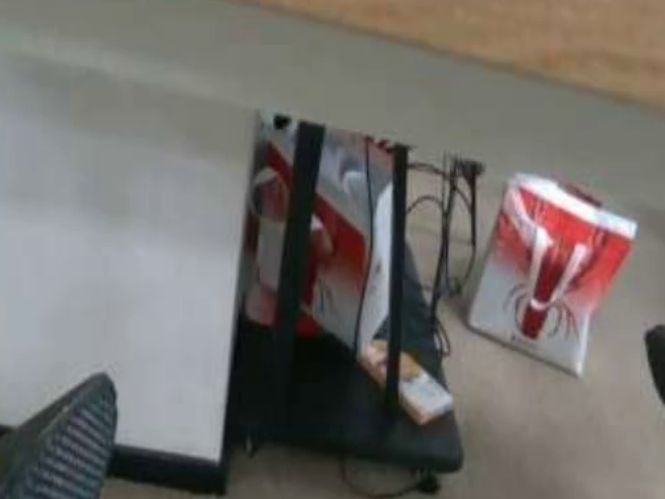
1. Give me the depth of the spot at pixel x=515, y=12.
148 mm from the camera.
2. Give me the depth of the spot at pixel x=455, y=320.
1613 mm from the camera.
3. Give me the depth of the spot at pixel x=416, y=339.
1339 mm from the camera.
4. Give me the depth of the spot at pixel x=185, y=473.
1001 mm from the camera.
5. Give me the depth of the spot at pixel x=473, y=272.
1815 mm from the camera.
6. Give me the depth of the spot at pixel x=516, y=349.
1573 mm from the camera.
